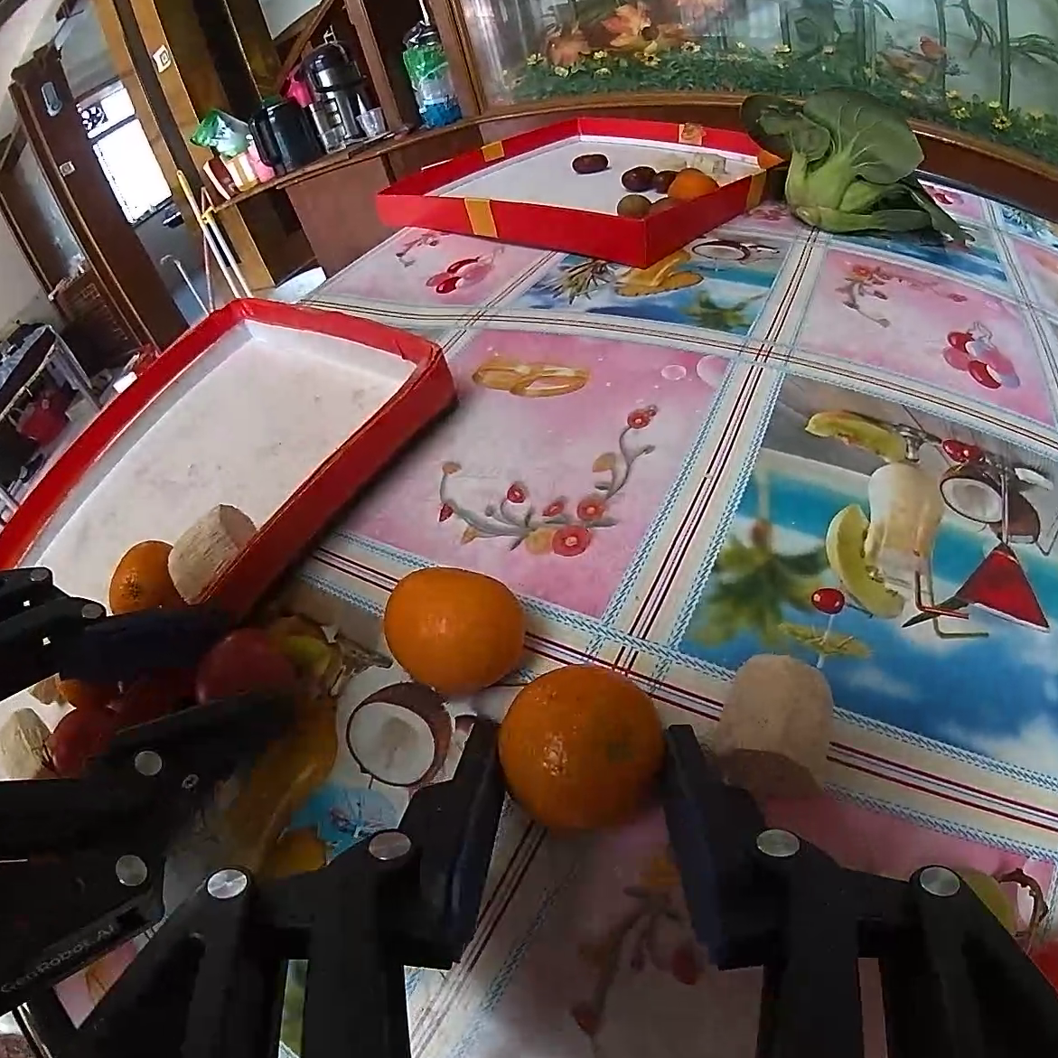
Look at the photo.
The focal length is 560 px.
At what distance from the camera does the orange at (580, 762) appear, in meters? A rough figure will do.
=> 0.10m.
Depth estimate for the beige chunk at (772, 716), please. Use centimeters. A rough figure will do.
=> 11cm.
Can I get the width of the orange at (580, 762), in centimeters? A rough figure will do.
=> 3cm.
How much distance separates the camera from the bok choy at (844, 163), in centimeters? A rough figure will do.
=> 23cm.
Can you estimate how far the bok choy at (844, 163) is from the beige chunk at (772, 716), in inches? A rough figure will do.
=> 13in.
